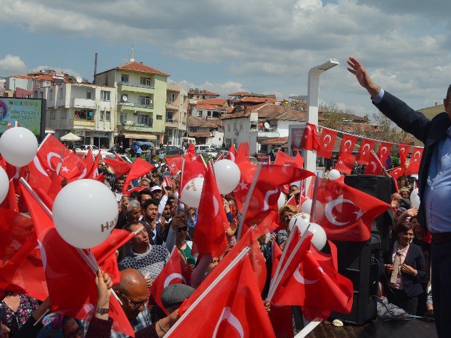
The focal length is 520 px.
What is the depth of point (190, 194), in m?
6.145
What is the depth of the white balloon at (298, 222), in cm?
546.9
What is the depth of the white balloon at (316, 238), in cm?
483.2
